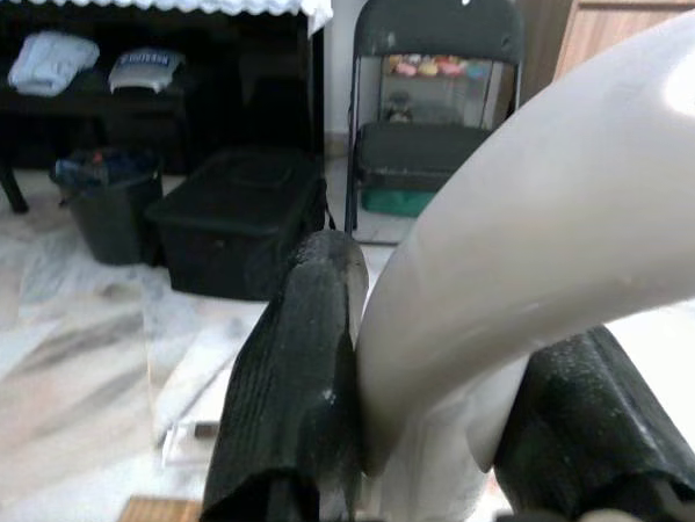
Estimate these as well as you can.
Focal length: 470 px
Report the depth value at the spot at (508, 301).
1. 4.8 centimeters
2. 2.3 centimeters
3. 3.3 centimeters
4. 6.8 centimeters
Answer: 4.
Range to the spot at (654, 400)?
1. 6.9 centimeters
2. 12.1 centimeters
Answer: 1.
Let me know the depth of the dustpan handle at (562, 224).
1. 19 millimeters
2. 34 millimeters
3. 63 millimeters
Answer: 3.
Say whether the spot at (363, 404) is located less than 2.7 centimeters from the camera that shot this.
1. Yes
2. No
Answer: 2.
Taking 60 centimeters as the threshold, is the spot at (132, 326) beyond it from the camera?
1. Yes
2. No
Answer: 1.
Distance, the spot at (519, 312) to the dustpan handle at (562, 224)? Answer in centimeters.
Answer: 1.4 centimeters
